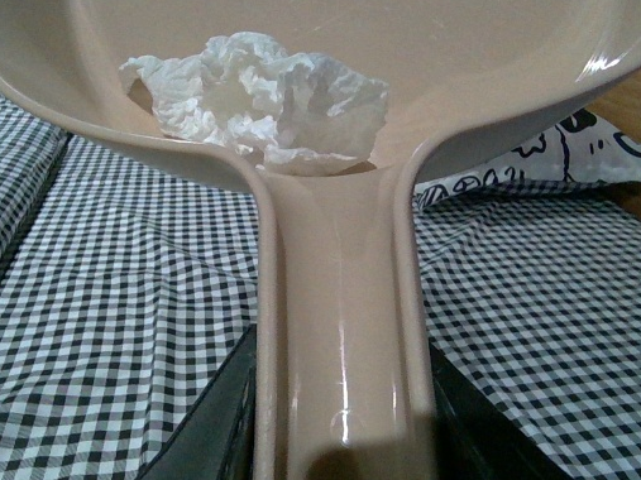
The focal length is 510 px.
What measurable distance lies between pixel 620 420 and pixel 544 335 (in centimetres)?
12.5

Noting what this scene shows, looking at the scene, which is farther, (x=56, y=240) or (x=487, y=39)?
(x=56, y=240)

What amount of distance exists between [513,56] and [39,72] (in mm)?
156

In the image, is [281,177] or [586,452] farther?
[586,452]

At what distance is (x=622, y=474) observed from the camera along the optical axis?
1.452 ft

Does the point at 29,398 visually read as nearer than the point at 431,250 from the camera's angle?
Yes

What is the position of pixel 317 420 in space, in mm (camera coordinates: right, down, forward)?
(0, 29, 80)

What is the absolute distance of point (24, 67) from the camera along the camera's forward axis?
151 mm

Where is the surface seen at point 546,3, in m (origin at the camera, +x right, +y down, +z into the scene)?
(0.077, -0.081, 0.175)

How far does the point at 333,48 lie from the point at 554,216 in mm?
836

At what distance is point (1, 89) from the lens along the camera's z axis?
0.12m

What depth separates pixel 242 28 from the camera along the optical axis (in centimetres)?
17.9

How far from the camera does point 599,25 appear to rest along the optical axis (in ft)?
0.54

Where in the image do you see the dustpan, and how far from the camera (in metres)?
(339, 77), 0.136 metres

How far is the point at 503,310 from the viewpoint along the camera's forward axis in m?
0.64

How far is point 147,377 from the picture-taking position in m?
0.49

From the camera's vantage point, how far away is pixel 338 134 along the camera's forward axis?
0.433 ft

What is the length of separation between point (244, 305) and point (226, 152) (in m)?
0.54
